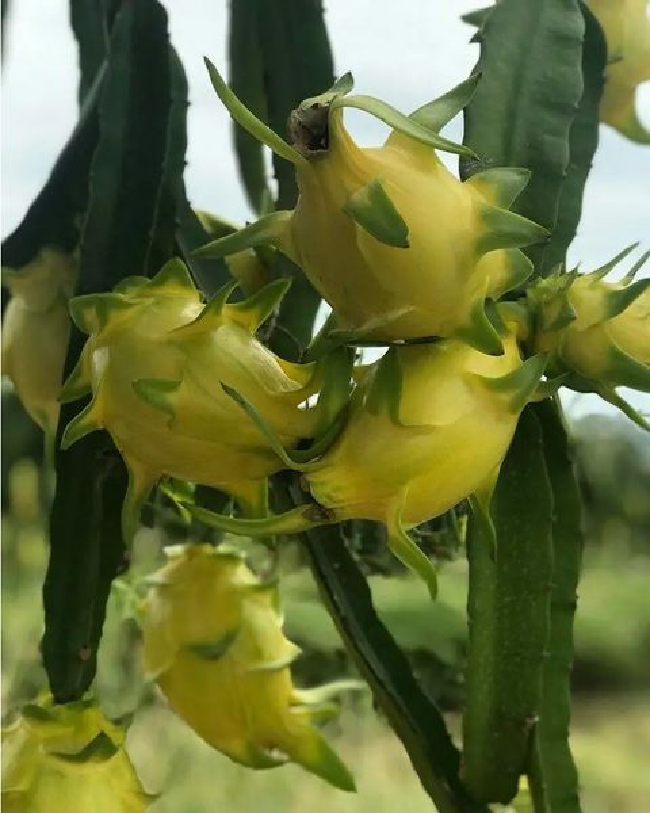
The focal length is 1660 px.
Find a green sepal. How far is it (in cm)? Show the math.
Location: (266, 522)
Opposite edges: (195, 518), (335, 520)
Size in pixels = sqrt((335 - 195)^2 + (520 - 518)^2) = 140 px
Physical size: about 6.1 cm
Distance from the camera = focal length * physical size / size in pixels = 1660 * 6.1 / 140 = 72.3 cm
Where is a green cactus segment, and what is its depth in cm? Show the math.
Location: (509, 622)
Opposite edges: (490, 801), (528, 408)
Size in pixels = sqrt((528 - 490)^2 + (801 - 408)^2) = 395 px
Physical size: about 20.6 cm
Distance from the camera = focal length * physical size / size in pixels = 1660 * 20.6 / 395 = 86.6 cm
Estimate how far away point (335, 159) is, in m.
0.678
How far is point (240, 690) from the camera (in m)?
0.997
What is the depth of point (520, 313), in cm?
78.4
